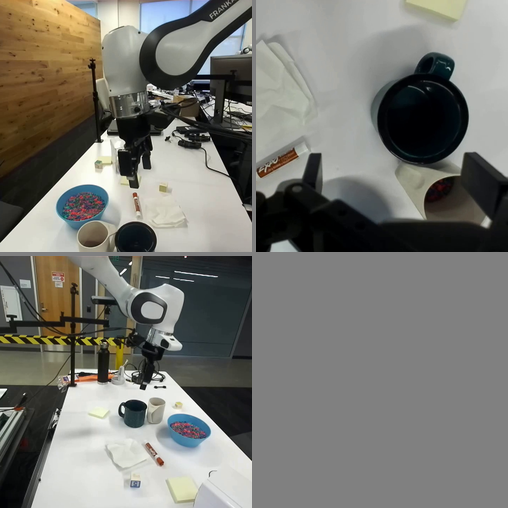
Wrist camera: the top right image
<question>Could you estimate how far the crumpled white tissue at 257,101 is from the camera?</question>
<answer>0.348 m.</answer>
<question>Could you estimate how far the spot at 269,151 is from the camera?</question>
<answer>0.366 m.</answer>
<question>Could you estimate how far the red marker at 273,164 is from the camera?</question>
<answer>0.364 m.</answer>
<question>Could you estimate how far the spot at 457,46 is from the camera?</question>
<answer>0.386 m.</answer>
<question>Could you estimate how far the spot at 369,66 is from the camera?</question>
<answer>0.370 m.</answer>
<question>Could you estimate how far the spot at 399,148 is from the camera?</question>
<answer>0.307 m.</answer>
